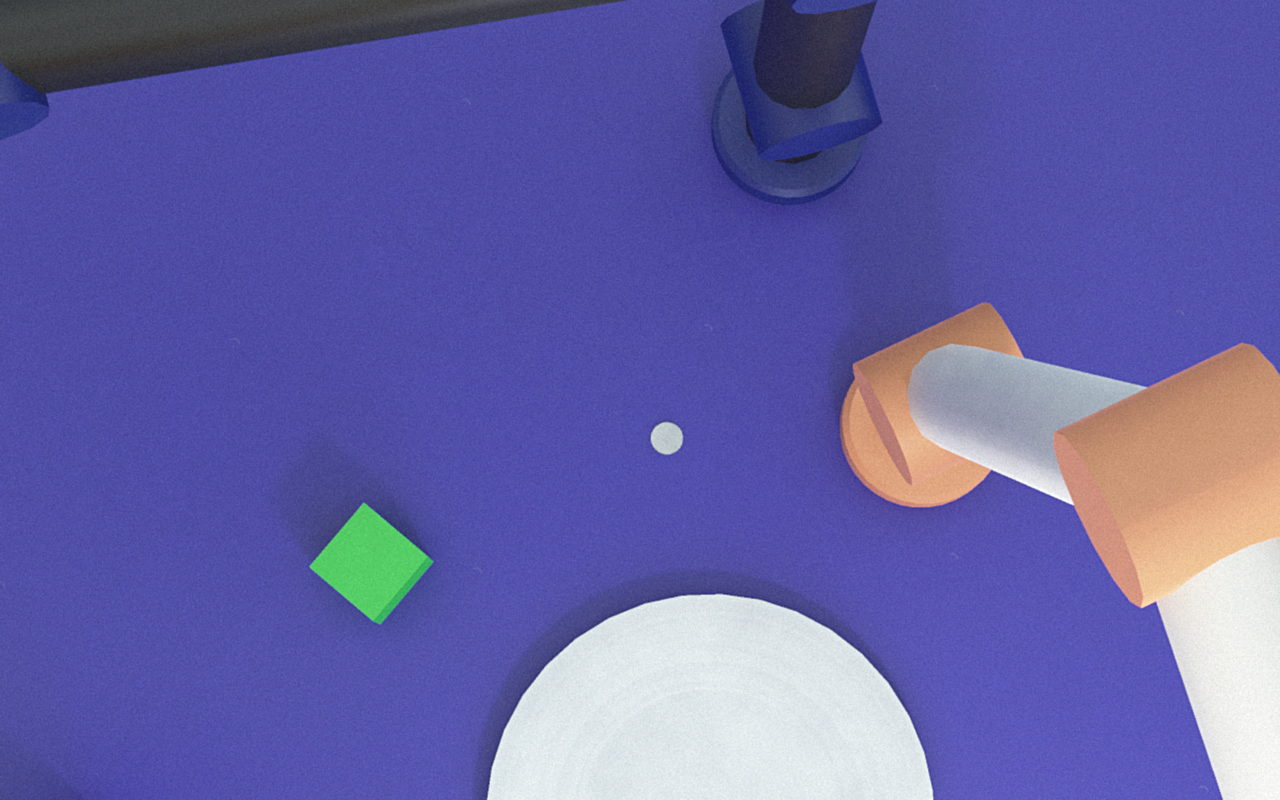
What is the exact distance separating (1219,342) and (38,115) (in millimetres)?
779

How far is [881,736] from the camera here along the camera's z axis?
186.8 cm

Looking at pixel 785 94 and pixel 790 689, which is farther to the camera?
pixel 790 689

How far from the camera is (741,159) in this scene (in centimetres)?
188.7

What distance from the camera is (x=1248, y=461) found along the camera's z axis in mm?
1164

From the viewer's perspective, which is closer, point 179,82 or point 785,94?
point 785,94

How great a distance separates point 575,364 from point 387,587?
0.185m

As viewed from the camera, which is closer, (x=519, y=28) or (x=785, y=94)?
(x=785, y=94)

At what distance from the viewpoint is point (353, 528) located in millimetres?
1848

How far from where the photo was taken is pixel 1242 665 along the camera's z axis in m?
1.195

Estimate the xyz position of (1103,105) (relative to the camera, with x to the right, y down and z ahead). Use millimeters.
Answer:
(287, -183, 1926)

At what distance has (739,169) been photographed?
188.7 cm

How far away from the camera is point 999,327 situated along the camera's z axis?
66.76 inches

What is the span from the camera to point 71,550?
1.896 m

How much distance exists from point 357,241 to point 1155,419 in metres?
0.836

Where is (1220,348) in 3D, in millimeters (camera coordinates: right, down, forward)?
(357, -32, 1909)

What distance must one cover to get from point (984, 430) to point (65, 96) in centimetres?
72.1
